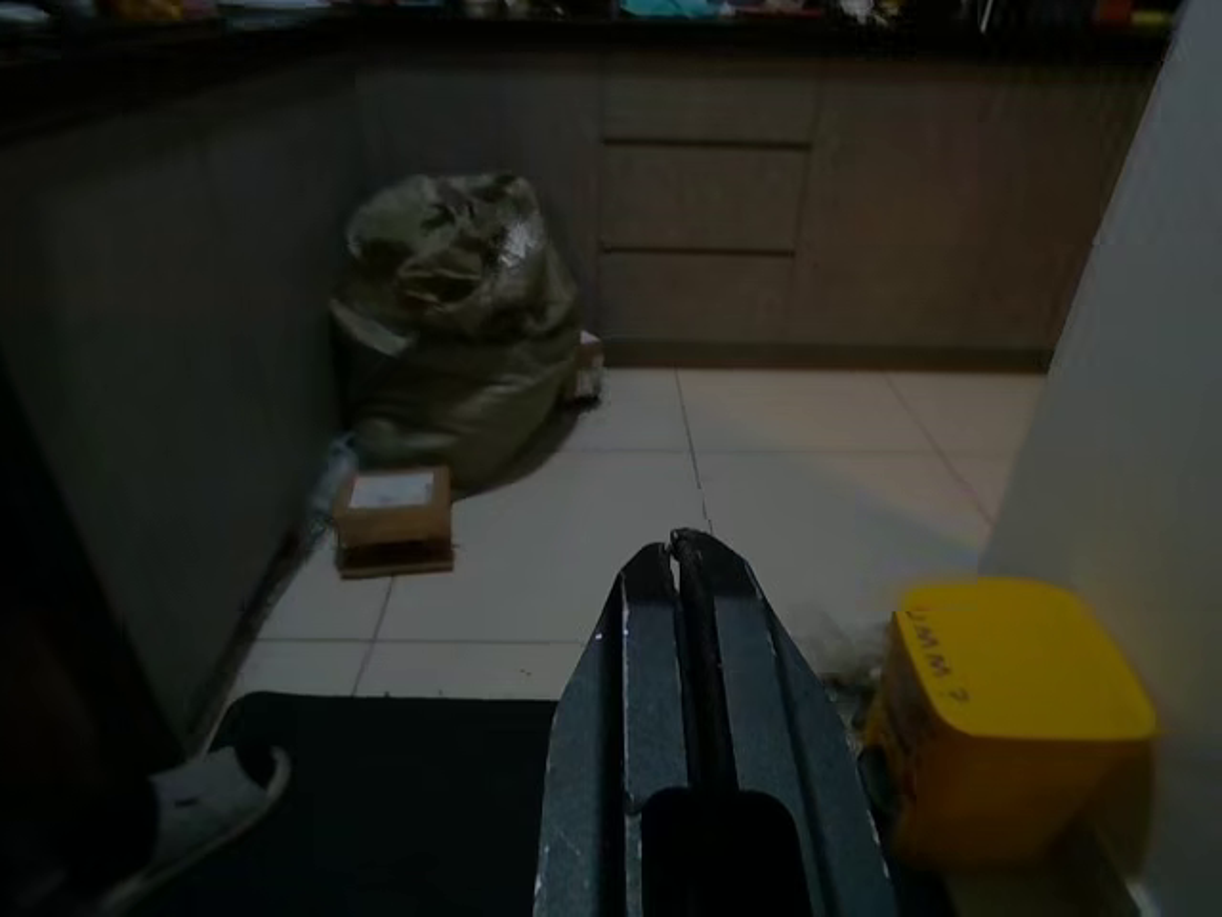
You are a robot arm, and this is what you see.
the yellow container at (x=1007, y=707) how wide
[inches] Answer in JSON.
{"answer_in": 13.1}
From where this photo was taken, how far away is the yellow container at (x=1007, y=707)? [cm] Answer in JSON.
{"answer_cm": 79.4}
